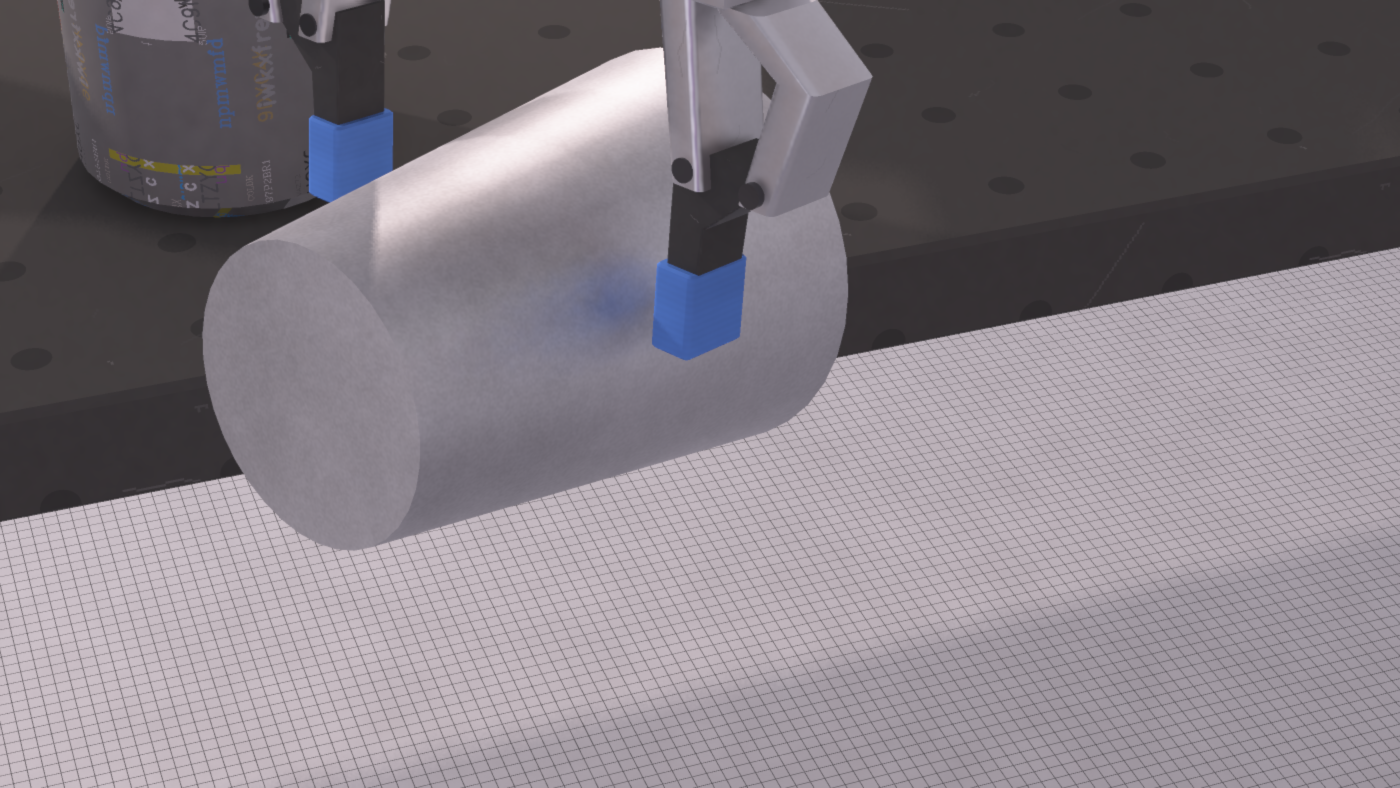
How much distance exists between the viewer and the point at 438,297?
17.37 inches

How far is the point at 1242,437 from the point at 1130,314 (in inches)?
8.15

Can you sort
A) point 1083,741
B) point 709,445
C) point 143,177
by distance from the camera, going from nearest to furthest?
point 709,445 < point 143,177 < point 1083,741

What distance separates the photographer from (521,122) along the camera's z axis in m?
0.48

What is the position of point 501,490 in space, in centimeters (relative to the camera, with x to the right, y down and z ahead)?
(-3.6, 1.7, 46.2)

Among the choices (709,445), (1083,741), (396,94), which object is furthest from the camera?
(1083,741)

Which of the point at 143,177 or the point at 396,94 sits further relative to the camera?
the point at 396,94

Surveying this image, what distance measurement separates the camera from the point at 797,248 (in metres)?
0.49

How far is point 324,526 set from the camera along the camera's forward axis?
0.46m

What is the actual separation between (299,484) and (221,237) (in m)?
0.20

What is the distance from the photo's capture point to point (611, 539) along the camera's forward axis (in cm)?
203.7

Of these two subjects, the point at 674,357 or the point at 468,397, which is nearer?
the point at 468,397

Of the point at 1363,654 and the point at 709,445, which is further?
the point at 1363,654

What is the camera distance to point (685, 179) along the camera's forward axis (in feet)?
1.43

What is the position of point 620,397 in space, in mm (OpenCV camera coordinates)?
(-15, 1, 467)

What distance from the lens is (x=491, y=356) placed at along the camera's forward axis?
1.459 feet

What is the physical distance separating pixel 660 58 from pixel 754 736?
1.37m

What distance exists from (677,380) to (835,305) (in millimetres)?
41

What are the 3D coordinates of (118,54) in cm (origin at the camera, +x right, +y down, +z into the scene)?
(-14.4, -8.4, 63.1)

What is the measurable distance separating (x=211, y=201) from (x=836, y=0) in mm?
218

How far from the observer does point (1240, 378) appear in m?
2.24

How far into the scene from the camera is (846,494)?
6.863ft
